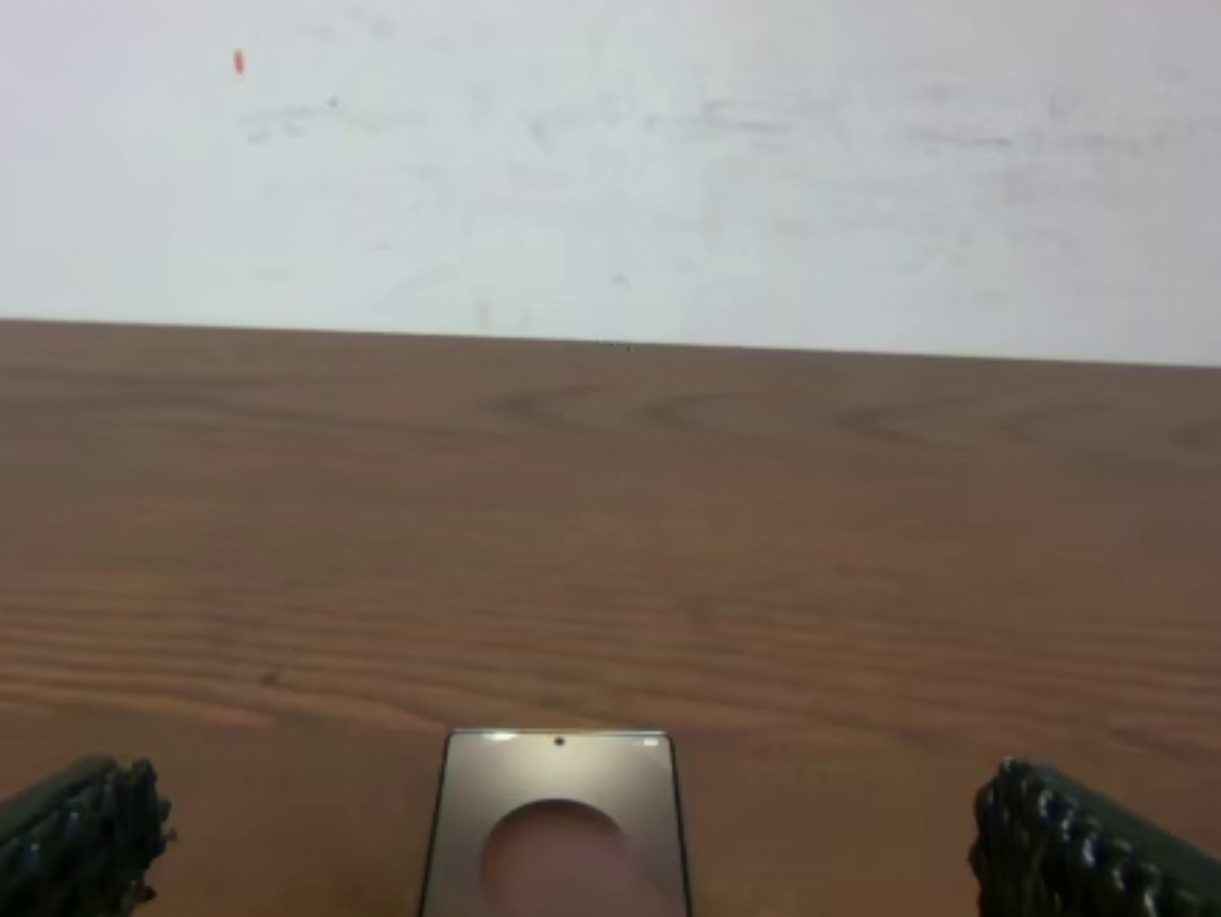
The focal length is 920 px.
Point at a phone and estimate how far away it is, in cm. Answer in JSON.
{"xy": [552, 907], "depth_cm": 26.5}
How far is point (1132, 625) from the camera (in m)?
0.380
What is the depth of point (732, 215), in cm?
56.5
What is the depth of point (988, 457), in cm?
49.8
